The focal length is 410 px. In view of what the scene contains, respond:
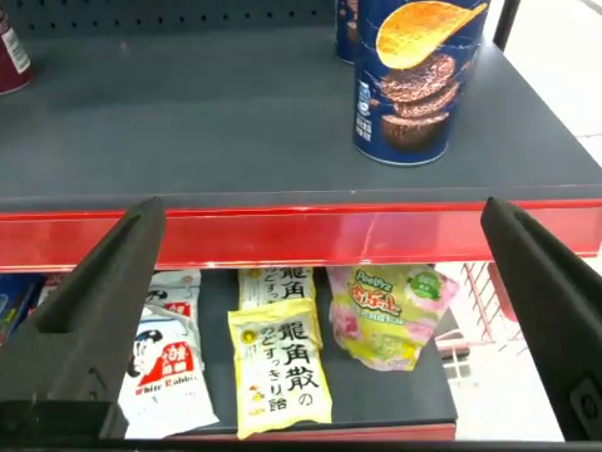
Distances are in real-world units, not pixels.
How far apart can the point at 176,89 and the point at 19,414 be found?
357 mm

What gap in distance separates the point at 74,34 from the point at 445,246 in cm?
45.2

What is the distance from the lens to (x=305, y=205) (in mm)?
283

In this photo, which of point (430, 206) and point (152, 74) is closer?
point (430, 206)

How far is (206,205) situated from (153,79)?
0.184 meters

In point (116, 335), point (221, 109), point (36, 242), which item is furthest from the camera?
point (221, 109)

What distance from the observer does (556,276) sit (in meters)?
0.089

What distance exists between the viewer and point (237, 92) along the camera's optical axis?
373 mm

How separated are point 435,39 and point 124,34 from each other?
0.367 metres

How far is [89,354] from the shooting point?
7.7 cm

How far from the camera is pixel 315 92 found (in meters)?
0.376

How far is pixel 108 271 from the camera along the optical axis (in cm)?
9.2

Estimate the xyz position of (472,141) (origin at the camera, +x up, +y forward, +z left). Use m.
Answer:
(0.067, 0.329, -0.136)

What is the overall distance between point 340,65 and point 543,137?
19.6 centimetres

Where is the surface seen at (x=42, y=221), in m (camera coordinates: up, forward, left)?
(0.003, 0.261, 0.169)

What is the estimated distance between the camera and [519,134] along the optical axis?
337 millimetres

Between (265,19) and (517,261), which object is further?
(265,19)

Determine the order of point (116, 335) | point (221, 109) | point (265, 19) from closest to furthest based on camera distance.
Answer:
point (116, 335)
point (221, 109)
point (265, 19)

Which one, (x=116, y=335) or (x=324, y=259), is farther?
(x=324, y=259)

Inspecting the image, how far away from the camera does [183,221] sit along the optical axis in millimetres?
273

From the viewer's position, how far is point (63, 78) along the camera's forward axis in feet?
1.261

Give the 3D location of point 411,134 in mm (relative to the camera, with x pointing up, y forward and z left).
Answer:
(64, 292, -78)

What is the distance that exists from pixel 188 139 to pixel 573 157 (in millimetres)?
297
